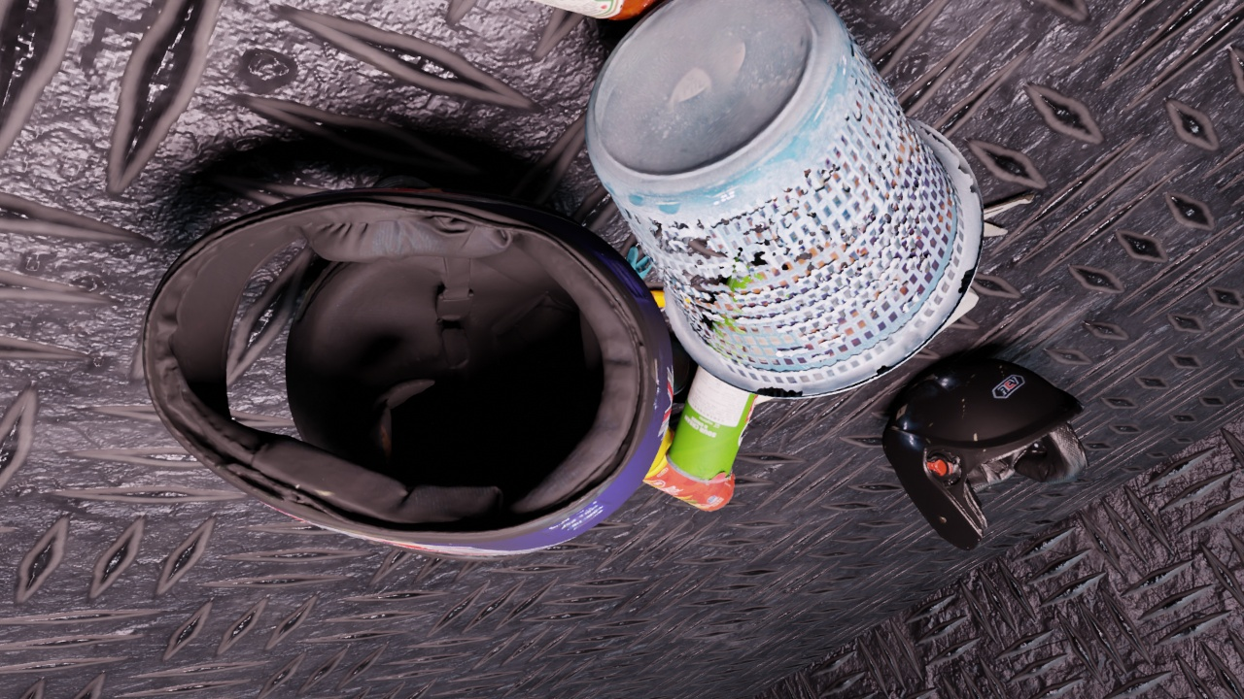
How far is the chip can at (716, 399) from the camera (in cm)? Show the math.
Edges: (671, 284), (675, 469)
Physical size parallel to the image plane ≈ 18.2 cm
Size in pixels = √((675 - 671)² + (469 - 284)²) = 185 px
Focal length ≈ 890 px
Distance = focal length × physical size / size in pixels = 890 × 18.2 / 185 = 87.6 cm
